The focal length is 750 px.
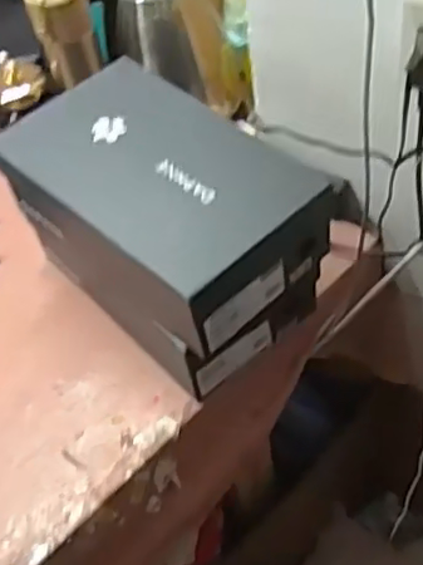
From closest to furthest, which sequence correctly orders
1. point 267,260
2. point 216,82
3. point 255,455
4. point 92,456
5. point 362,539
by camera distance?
point 267,260, point 92,456, point 255,455, point 216,82, point 362,539

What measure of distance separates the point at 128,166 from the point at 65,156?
0.060 metres

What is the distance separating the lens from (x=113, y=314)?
2.824 ft

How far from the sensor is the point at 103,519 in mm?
736

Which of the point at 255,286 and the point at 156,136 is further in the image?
the point at 156,136

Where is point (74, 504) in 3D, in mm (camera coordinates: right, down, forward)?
(-133, 217, 723)

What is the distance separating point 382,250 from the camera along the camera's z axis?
889 mm

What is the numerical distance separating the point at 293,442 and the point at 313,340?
0.326 meters

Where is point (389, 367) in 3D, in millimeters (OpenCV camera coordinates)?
(246, 117, 1003)

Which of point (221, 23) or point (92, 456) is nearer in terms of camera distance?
point (92, 456)

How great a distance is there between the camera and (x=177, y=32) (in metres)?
0.952

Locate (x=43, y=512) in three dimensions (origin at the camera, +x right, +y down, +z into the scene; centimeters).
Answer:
(-16.2, 22.4, 72.2)

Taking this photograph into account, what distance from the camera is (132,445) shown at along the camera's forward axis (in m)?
0.757

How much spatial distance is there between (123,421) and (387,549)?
0.661 metres

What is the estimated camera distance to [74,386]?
82.6 centimetres

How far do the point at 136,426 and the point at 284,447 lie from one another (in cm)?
41.6

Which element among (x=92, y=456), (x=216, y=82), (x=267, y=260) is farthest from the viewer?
(x=216, y=82)

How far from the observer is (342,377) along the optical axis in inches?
41.46

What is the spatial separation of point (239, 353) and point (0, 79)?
433 mm

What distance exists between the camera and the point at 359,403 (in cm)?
105.5

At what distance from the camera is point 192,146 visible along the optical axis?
0.774 meters

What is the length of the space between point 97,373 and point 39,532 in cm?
18.7

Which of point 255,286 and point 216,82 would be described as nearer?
point 255,286
